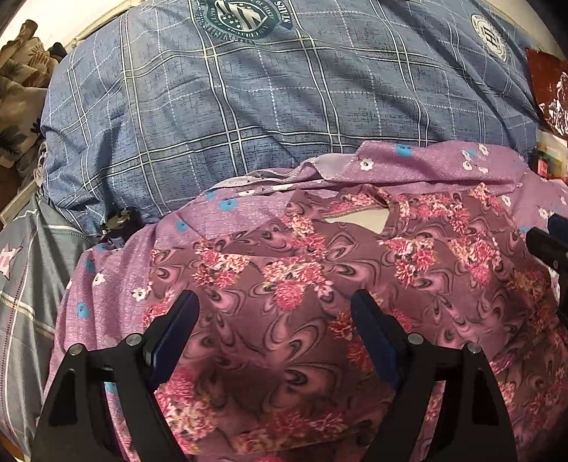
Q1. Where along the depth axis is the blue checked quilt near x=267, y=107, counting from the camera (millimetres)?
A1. ~269 mm

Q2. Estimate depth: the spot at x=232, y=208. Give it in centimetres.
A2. ~27.8 cm

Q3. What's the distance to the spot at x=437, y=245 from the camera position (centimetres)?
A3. ~16.5 cm

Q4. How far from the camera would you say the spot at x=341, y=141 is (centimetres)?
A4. ~28.9 cm

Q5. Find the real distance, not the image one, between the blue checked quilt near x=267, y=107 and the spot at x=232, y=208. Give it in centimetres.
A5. ~14.3 cm

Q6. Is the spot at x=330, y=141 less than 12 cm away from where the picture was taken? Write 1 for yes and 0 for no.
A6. 0

